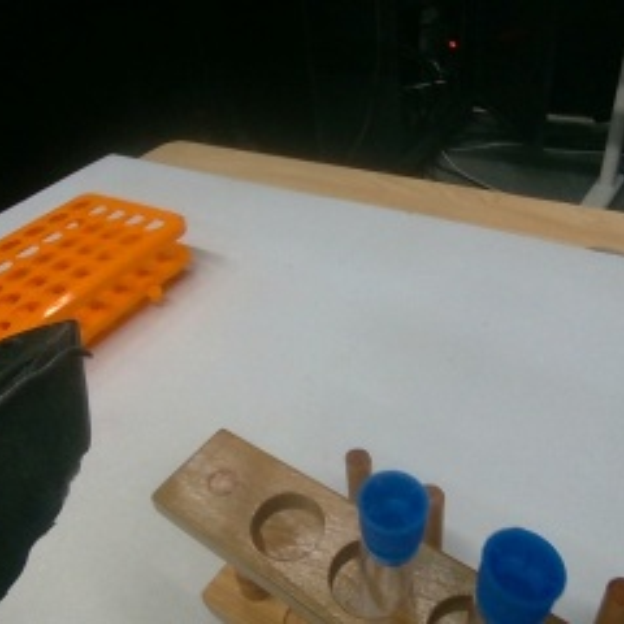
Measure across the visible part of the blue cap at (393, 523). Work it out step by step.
True size ≈ 2.1 cm
Endpoints: (393, 471), (393, 565)
Size in the image = 565 − 471 = 94 px
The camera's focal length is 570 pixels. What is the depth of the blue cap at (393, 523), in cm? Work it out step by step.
Distance = focal length × true size / size in the image = 570 × 2.1 / 94 = 12.7 cm
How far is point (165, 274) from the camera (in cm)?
42.2
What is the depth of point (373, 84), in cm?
155.7
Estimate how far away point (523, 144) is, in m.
2.014
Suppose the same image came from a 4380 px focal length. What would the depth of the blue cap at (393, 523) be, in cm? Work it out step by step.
Distance = focal length × true size / size in the image = 4380 × 2.1 / 94 = 97.9 cm
